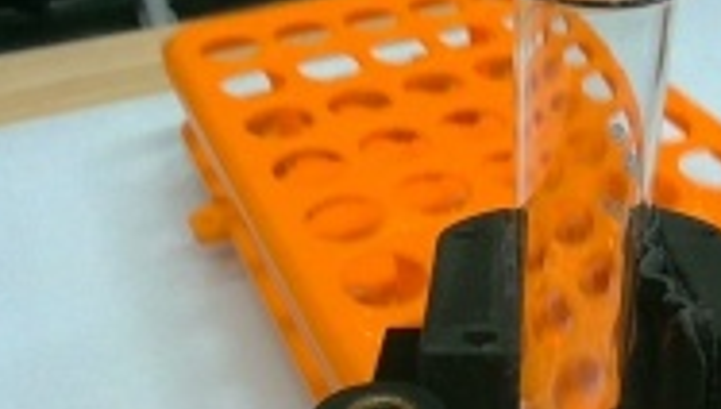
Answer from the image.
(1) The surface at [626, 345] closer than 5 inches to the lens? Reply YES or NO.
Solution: YES
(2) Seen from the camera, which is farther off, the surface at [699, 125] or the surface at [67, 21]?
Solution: surface at [67, 21]
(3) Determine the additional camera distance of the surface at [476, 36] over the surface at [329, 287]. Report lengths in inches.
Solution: 3.7
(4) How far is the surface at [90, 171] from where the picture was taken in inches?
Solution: 11.7
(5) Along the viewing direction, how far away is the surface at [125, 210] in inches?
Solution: 11.0
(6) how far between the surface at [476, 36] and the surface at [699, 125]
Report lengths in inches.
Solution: 3.2
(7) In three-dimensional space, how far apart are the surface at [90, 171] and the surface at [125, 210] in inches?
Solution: 1.0
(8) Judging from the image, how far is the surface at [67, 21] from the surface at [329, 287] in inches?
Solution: 68.8
